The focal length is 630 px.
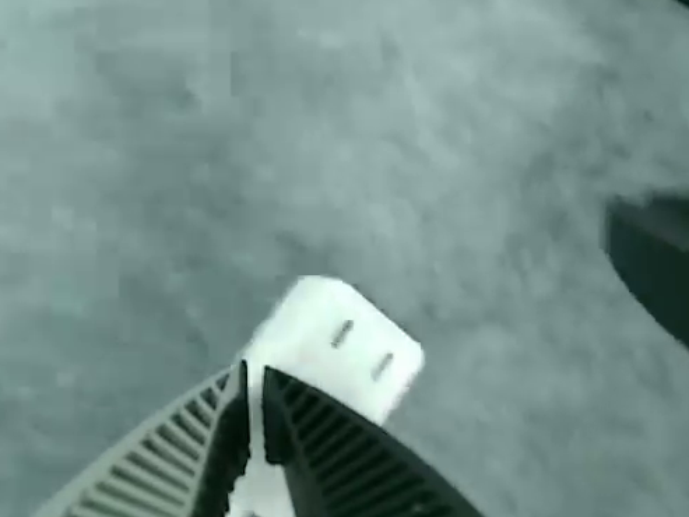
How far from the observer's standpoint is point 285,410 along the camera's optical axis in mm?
112

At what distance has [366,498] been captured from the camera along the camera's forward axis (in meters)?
0.09

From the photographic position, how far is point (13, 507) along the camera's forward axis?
131 millimetres

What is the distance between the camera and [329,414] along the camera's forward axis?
0.11 meters

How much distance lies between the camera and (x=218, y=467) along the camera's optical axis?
99 millimetres

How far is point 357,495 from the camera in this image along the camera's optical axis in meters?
0.09

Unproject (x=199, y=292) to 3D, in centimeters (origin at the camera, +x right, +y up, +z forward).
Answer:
(-3.4, -0.8, 14.4)

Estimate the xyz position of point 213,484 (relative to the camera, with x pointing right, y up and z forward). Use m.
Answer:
(-0.020, -0.035, 0.096)

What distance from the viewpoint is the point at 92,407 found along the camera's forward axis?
0.446 ft

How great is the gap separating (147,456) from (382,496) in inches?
1.40

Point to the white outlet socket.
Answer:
(341, 344)

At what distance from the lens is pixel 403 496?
90mm
